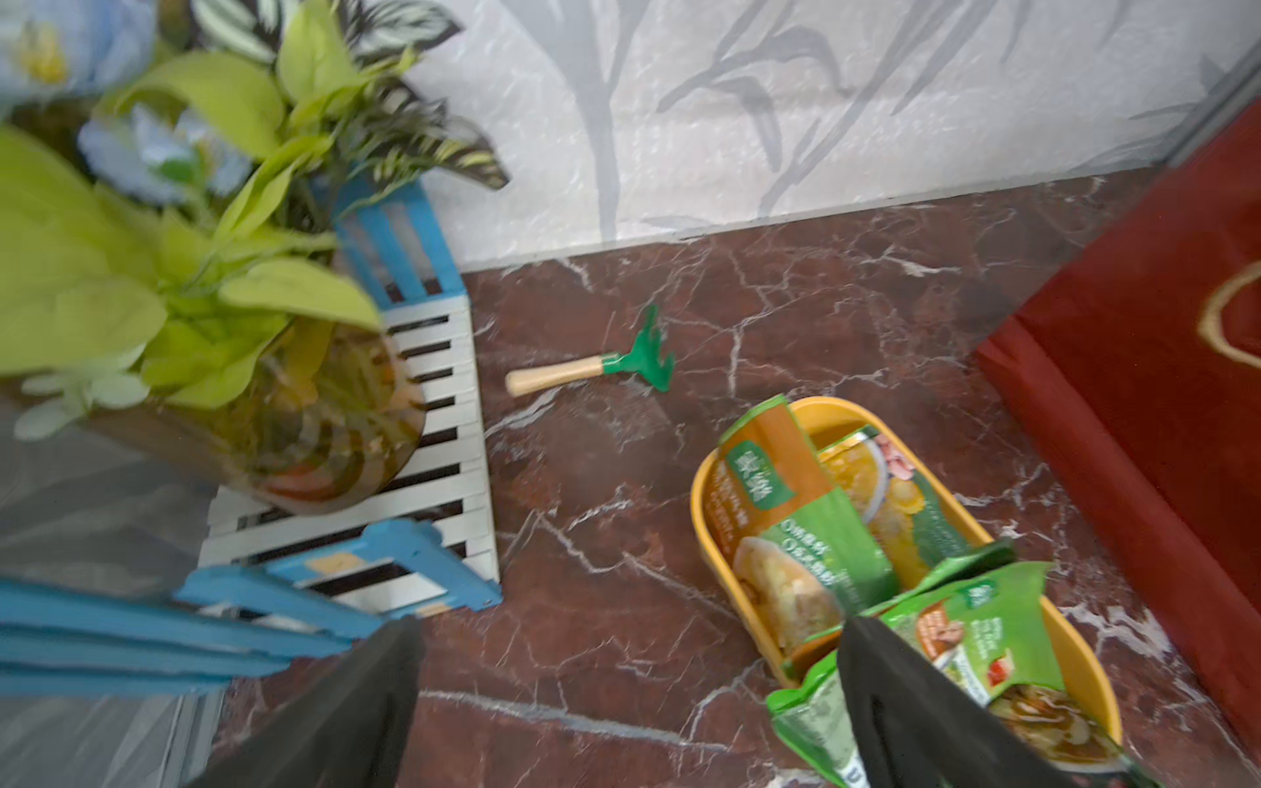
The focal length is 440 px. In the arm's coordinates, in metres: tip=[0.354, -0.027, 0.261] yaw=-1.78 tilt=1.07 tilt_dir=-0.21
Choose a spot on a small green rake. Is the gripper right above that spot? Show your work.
Small green rake: at (645, 362)
Spot straight below the gripper: (627, 690)
Offset right in the picture: about 0.018 m
Offset up in the picture: about 0.251 m
Picture right, in the arm's axes = (cos(yaw), sin(yaw)) = (cos(-1.78), sin(-1.78)) = (-0.208, -0.978)
Picture up, in the arm's axes = (-sin(yaw), cos(yaw)) = (0.978, -0.208)
Move = offset right * picture right + offset up * picture up = 0.018 * (-0.208, -0.978) + 0.251 * (0.978, -0.208) = (0.242, -0.070) m
Goal = tip + move = (0.354, -0.027) + (0.242, -0.070) = (0.596, -0.097) m
Distance to move = sqrt(0.242^2 + (-0.070)^2) = 0.252 m
Lined up (within 0.02 m)? 0.252 >= 0.02, so no
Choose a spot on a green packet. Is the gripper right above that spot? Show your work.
Green packet: at (969, 622)
Spot straight below the gripper: (627, 690)
Offset right in the picture: about 0.182 m
Offset up in the picture: about 0.025 m
Picture right, in the arm's axes = (cos(yaw), sin(yaw)) = (cos(-1.78), sin(-1.78)) = (-0.208, -0.978)
Picture up, in the arm's axes = (-sin(yaw), cos(yaw)) = (0.978, -0.208)
Move = offset right * picture right + offset up * picture up = 0.182 * (-0.208, -0.978) + 0.025 * (0.978, -0.208) = (-0.013, -0.183) m
Goal = tip + move = (0.354, -0.027) + (-0.013, -0.183) = (0.341, -0.210) m
Distance to move = sqrt((-0.013)^2 + (-0.183)^2) = 0.183 m
Lined up (within 0.02 m)? 0.183 >= 0.02, so no
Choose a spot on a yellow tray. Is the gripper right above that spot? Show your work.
Yellow tray: at (829, 417)
Spot straight below the gripper: (627, 690)
Offset right in the picture: about 0.158 m
Offset up in the picture: about 0.166 m
Picture right, in the arm's axes = (cos(yaw), sin(yaw)) = (cos(-1.78), sin(-1.78)) = (-0.208, -0.978)
Picture up, in the arm's axes = (-sin(yaw), cos(yaw)) = (0.978, -0.208)
Move = offset right * picture right + offset up * picture up = 0.158 * (-0.208, -0.978) + 0.166 * (0.978, -0.208) = (0.129, -0.189) m
Goal = tip + move = (0.354, -0.027) + (0.129, -0.189) = (0.483, -0.216) m
Distance to move = sqrt(0.129^2 + (-0.189)^2) = 0.229 m
Lined up (within 0.02 m)? 0.229 >= 0.02, so no
